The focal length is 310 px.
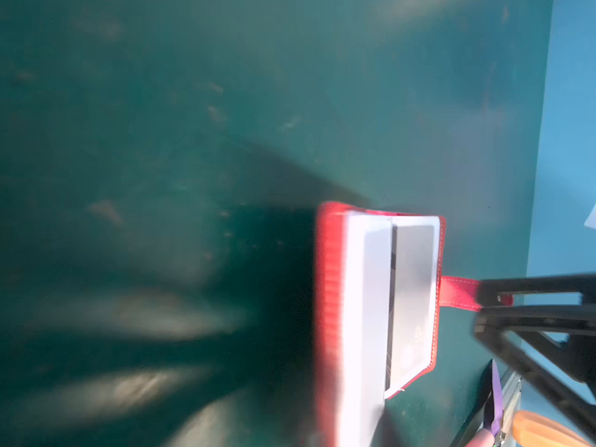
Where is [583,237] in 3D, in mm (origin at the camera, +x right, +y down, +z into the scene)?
(487, 23, 458)

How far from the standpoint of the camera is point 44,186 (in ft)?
0.238

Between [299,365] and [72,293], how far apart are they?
81 millimetres

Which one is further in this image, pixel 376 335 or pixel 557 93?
pixel 557 93

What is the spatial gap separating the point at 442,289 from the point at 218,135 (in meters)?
0.176

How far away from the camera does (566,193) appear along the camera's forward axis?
18.49 inches

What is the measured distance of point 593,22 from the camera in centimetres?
43.7

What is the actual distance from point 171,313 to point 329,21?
0.112 meters

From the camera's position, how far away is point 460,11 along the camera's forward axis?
0.672ft

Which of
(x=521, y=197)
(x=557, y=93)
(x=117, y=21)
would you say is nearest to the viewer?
(x=117, y=21)

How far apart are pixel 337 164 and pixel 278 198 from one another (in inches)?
1.35

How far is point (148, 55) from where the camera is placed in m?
0.083

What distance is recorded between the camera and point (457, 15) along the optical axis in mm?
203

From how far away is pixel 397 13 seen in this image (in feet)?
0.499

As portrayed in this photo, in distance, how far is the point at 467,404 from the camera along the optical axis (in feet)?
0.966

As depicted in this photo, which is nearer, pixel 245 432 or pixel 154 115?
pixel 154 115

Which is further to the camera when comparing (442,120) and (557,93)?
(557,93)

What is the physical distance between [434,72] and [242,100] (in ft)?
0.470

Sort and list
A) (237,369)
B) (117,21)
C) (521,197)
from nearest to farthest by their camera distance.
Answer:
(117,21) → (237,369) → (521,197)

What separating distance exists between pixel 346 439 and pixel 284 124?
9.5 centimetres

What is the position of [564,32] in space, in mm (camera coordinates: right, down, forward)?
(441, -297, 460)

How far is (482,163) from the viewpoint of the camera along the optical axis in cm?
26.6

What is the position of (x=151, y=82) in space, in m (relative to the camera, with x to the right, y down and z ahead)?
(-0.035, -0.032, 0.084)
